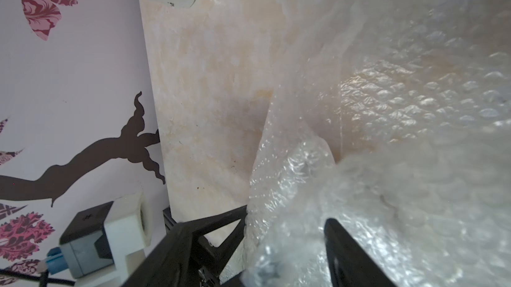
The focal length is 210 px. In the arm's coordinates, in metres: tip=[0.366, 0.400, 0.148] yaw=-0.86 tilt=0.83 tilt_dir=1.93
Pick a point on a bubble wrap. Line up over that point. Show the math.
Bubble wrap: pixel (418, 90)
Going straight down, the gripper lands at: (364, 154)
Error right in the image ≈ 0.031 m
Error up in the image ≈ 0.055 m
Image right, in the arm's axes = (cos(yaw), sin(yaw)) = (cos(-0.86), sin(-0.86)) = (0.652, -0.758)
Image up, in the arm's axes = (-sin(yaw), cos(yaw)) = (0.758, 0.652)
Move = error right × image right + error up × image up = 0.031 × (0.652, -0.758) + 0.055 × (0.758, 0.652) = (0.062, 0.012) m
Goal = tip + move = (0.366, 0.400) + (0.062, 0.012) = (0.428, 0.412) m
Length of the move = √(0.062² + 0.012²) = 0.063 m
Already lined up (within 0.02 m)? 0.063 ≥ 0.02, so no
